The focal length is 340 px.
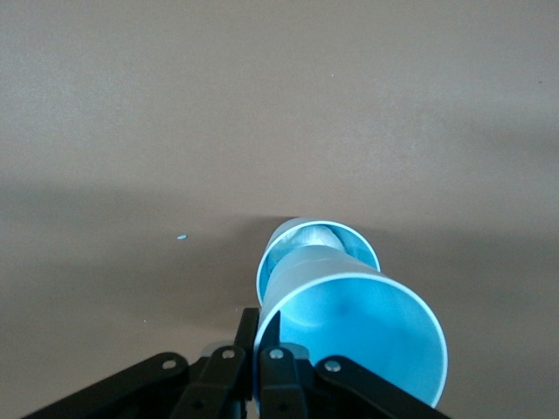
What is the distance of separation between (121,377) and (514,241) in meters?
0.322

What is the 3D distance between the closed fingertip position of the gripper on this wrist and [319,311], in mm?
63

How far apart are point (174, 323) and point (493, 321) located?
0.938 feet

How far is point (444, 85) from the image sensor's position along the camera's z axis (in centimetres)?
27.5

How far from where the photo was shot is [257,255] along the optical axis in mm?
283

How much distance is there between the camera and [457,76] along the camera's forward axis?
0.900 ft

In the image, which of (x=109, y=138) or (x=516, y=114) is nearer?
(x=109, y=138)

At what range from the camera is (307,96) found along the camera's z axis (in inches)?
10.57

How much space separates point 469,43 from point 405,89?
6.4cm

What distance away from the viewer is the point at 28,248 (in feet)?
0.884

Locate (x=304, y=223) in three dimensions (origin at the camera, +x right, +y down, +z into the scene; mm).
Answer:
(17, 8, 266)

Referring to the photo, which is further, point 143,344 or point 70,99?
point 143,344

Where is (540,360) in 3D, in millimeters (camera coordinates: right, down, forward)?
(243, 138, 317)

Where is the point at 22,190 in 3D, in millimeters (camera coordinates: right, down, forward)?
(-204, -18, 263)

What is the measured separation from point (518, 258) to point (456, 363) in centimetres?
11.1

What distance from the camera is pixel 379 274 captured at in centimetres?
13.9

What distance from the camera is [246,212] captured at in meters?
0.278

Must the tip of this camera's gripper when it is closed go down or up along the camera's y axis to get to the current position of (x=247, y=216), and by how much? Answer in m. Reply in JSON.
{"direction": "up", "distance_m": 0.060}

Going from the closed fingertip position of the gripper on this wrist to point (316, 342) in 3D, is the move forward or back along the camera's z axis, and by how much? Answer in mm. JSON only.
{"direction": "forward", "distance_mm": 42}

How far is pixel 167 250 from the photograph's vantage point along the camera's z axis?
27.8 cm

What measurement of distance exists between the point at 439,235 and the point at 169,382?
10.10 inches

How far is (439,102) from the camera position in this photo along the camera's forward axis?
276 millimetres

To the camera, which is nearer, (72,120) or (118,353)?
(72,120)

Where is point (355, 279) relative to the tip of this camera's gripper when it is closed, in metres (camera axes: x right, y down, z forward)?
(0.054, -0.022, 0.041)

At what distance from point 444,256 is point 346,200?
0.334 feet
